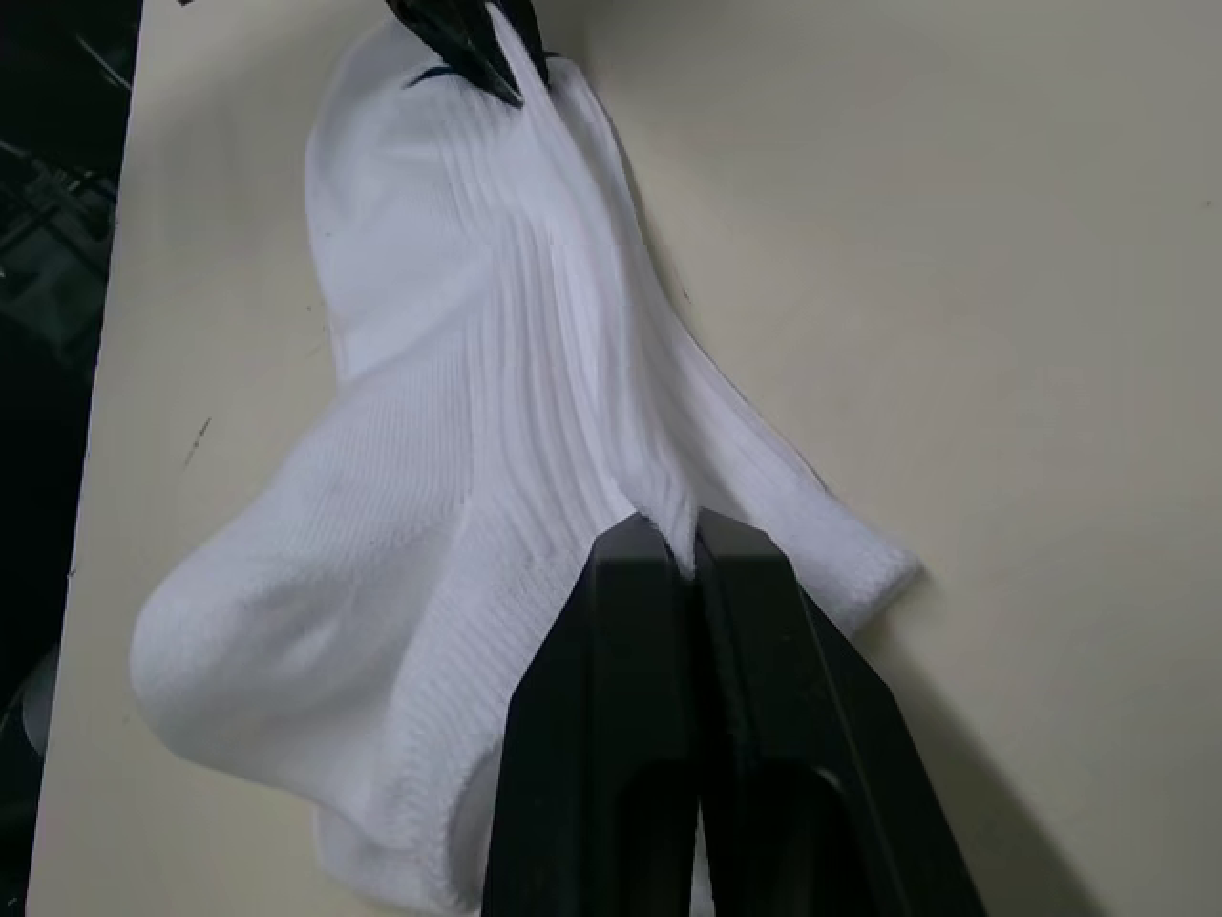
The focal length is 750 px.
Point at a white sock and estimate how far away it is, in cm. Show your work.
Pixel: (337, 650)
Opposite edges: (134, 681), (661, 294)
Apparent size = sqrt((661 - 134)**2 + (681 - 294)**2) = 654 px
Real size ~ 10.2 cm
Distance = focal length * real size / apparent size = 750 * 10.2 / 654 = 11.7 cm
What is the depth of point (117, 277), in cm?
25.5
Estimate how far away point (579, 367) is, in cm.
12.8
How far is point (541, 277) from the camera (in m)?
0.143
